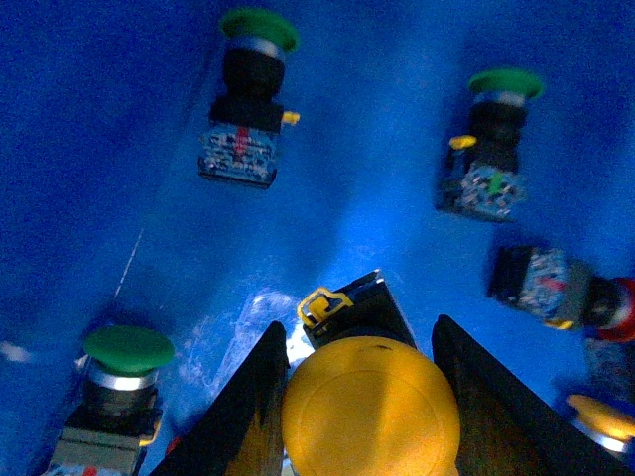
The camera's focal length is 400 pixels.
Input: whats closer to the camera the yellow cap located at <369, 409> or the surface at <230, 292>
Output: the yellow cap located at <369, 409>
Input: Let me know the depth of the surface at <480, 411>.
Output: 3.0 inches
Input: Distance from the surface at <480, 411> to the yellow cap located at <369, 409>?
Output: 0.9 inches
